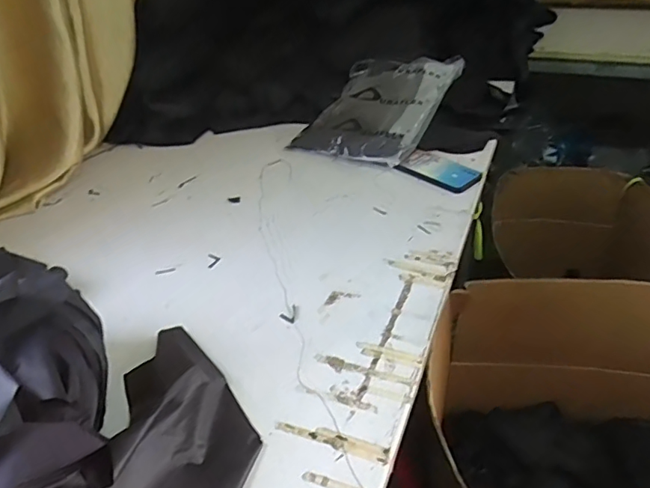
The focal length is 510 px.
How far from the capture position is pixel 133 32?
3.635 feet

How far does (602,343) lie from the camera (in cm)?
104.0

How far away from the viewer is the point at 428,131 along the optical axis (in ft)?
3.39

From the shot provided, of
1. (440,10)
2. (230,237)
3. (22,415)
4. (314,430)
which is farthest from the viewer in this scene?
(440,10)

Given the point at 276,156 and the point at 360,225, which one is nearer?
the point at 360,225

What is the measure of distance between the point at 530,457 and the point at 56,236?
998mm

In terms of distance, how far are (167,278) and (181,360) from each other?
0.685ft

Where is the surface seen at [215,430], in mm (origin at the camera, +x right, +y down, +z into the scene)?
(-116, 199, 545)

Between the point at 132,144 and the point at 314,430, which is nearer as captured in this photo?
the point at 314,430

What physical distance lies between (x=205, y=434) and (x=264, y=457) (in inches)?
2.61

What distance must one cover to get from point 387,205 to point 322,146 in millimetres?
233

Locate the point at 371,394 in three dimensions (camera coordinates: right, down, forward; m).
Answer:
(0.053, 0.172, 0.584)

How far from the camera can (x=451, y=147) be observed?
3.388ft

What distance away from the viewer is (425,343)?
2.076 feet

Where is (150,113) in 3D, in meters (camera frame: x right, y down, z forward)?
(-0.394, -0.296, 1.160)

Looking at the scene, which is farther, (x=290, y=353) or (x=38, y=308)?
(x=290, y=353)

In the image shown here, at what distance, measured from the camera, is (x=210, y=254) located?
2.640 feet

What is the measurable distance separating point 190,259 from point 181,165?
12.69 inches

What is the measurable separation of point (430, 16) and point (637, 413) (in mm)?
1065

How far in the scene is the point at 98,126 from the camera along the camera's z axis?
1.08 metres

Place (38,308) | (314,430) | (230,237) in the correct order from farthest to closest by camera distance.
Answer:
(230,237), (314,430), (38,308)

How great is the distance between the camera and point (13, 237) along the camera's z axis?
2.770ft

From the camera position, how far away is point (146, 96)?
1.16 meters
